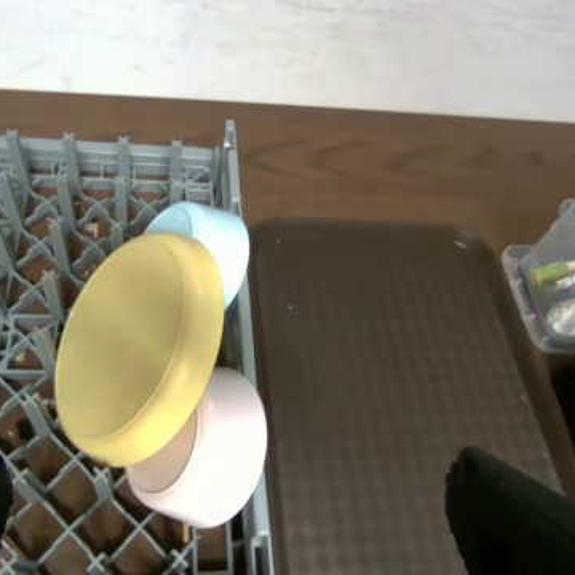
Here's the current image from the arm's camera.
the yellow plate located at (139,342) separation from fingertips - 273 millimeters
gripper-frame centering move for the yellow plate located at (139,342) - left by 61 millimeters, down by 121 millimeters
